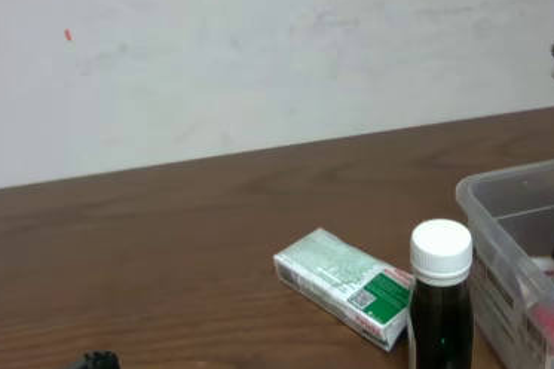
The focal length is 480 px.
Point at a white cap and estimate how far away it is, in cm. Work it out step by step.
Position in the image: (441, 240)
Endpoints: (441, 219), (441, 284)
Size in the image = 284 - 219 = 65 px
Actual size ≈ 3.2 cm
Depth = focal length × actual size / size in the image = 480 × 3.2 / 65 = 23.6 cm
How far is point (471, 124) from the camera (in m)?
0.626
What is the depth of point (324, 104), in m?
0.602
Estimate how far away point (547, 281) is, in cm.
22.5
